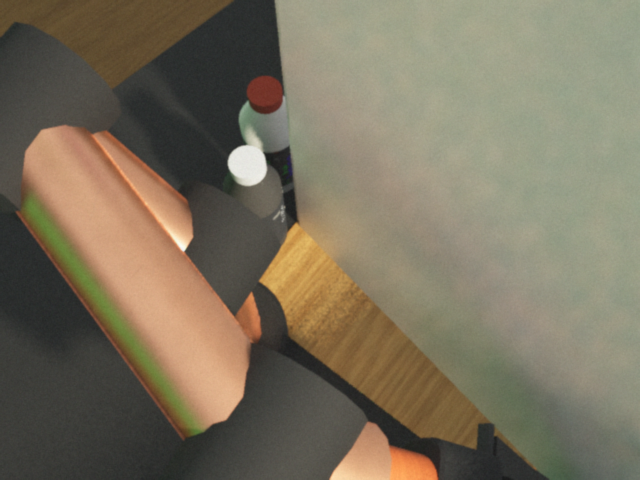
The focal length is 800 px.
**Which of the bottle near column 257, row 188 and point column 54, row 188 is at the front, depth-wise?**
point column 54, row 188

**Which of point column 336, row 314 and point column 1, row 155 is at the front, depth-wise?**
point column 1, row 155

**Which of point column 405, row 110 and point column 278, row 308 is at the front, depth-wise?**
point column 405, row 110

